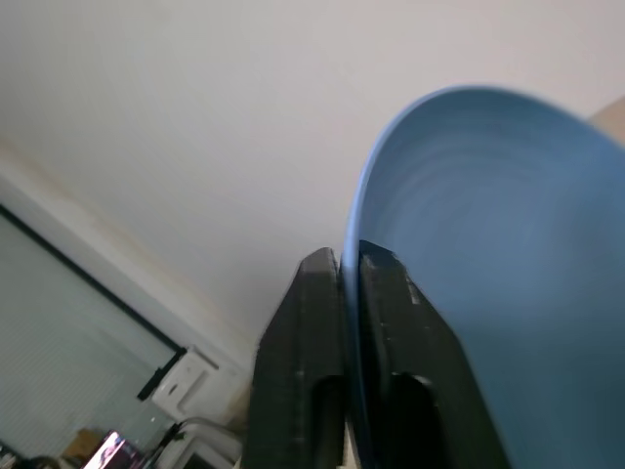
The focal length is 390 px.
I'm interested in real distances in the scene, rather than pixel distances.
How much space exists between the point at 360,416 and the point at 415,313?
0.021m

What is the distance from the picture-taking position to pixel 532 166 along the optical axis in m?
0.152

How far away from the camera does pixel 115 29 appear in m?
0.821

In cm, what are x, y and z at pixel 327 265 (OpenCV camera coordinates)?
(0.4, 0.6, 7.9)

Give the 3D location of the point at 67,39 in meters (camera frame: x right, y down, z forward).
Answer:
(-0.573, -0.464, 0.910)

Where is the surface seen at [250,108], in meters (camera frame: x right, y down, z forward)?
(-0.116, -0.255, 0.784)

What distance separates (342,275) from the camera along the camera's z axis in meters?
0.081

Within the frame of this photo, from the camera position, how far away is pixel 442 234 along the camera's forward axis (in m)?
0.141

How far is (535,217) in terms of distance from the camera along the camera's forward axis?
0.512ft

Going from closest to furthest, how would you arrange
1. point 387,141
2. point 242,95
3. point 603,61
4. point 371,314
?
point 371,314 → point 387,141 → point 603,61 → point 242,95

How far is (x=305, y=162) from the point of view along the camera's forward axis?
805 mm

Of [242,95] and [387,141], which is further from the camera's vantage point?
[242,95]

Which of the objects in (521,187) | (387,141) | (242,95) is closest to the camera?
(387,141)

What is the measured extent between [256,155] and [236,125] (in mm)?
76

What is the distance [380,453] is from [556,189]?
139 mm

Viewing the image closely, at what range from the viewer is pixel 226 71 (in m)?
0.762

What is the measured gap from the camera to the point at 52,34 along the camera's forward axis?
929 mm

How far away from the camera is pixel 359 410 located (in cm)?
6.8

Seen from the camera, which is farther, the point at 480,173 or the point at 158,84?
the point at 158,84

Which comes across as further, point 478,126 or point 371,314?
point 478,126

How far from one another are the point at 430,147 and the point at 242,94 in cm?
71.1

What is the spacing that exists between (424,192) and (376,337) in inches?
3.29

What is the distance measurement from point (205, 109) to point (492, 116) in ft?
2.611
